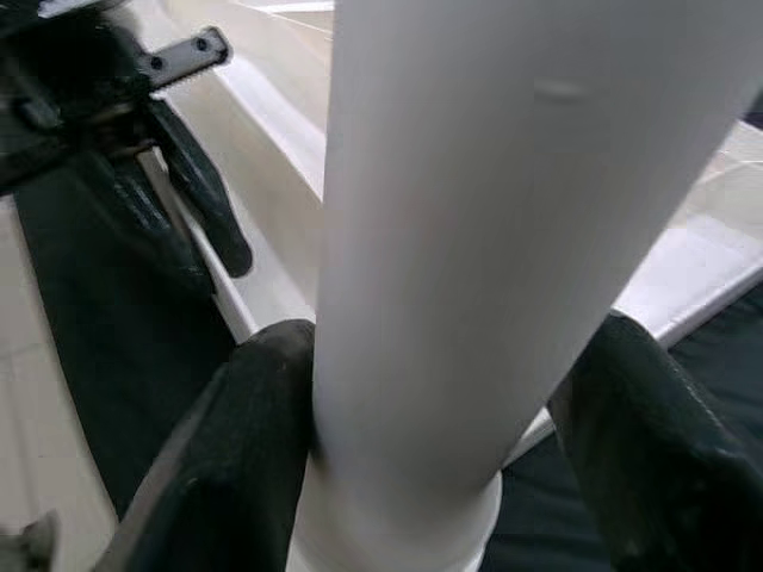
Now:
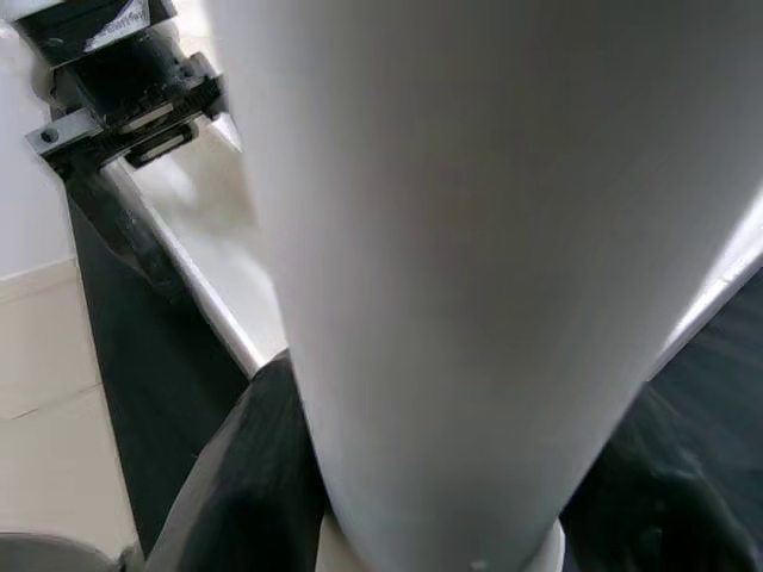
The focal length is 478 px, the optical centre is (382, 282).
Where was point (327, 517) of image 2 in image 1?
on the gripper
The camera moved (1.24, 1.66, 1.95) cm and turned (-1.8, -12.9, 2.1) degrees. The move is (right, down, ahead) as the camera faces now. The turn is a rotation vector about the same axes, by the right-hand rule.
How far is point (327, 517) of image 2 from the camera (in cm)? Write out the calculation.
Same point in image 1: it moves with the camera, so can't triangulate
Depth by eye ≈ 6.9 cm
